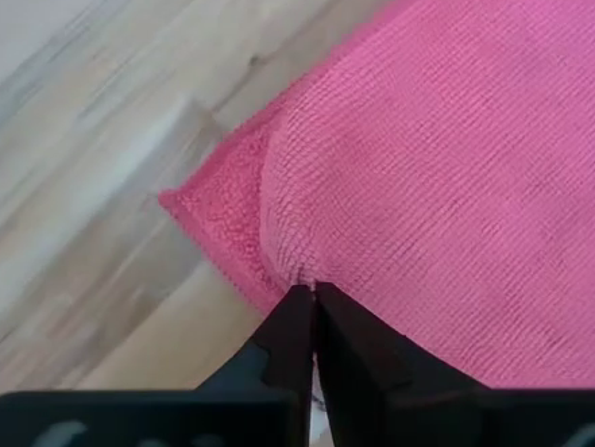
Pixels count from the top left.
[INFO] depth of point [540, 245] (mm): 140
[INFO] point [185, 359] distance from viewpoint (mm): 133
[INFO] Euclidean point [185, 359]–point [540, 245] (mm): 116
